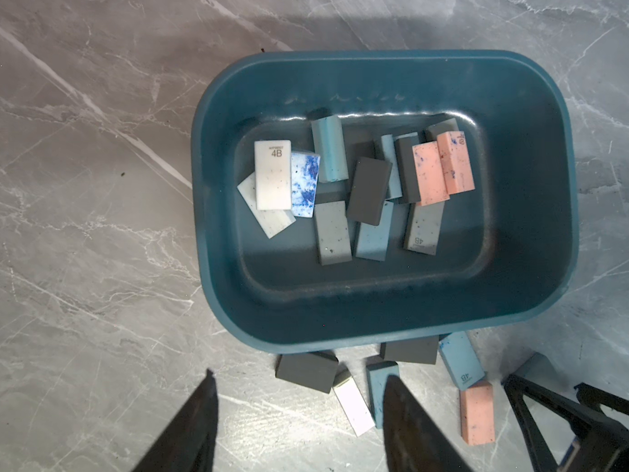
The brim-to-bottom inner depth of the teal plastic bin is 62 mm.
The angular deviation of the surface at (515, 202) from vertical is 6 deg.
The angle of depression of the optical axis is 80 deg.
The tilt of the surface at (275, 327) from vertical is 7 deg.
